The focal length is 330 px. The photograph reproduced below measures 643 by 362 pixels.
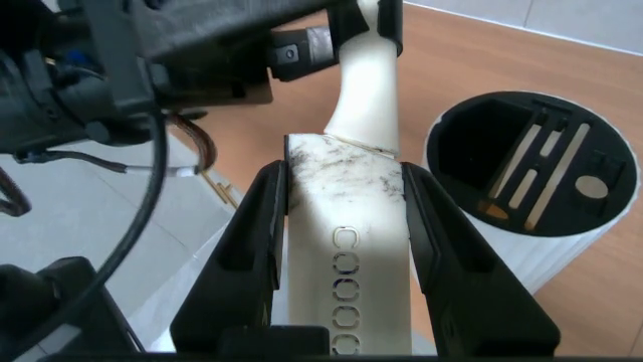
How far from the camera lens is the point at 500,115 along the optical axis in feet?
0.947

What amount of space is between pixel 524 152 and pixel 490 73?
1.383 feet

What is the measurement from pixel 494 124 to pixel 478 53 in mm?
452

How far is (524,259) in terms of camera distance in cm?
23.9

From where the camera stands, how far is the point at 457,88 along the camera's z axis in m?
0.607

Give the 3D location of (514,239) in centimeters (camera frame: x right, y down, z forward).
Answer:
(13.5, 4.0, 22.7)

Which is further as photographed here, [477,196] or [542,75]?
[542,75]

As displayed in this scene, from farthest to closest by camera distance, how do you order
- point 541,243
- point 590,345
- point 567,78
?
1. point 567,78
2. point 590,345
3. point 541,243

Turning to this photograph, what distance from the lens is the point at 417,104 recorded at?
23.64 inches

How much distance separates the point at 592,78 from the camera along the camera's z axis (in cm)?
55.2

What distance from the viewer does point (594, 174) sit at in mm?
244

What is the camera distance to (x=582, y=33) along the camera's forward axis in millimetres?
596

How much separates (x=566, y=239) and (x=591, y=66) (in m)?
0.520

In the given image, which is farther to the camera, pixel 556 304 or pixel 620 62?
pixel 620 62

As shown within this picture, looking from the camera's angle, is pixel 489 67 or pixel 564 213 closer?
pixel 564 213

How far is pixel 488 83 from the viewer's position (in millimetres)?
598

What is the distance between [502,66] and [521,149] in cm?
43.9

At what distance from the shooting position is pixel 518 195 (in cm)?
24.6

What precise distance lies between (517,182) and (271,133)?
18.41 inches

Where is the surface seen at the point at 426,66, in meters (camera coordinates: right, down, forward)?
(0.216, -0.232, 0.665)

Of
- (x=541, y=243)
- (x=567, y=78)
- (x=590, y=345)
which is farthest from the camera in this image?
(x=567, y=78)

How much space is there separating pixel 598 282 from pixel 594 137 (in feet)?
0.714

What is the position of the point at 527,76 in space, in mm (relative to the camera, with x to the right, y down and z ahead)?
(375, -189, 589)
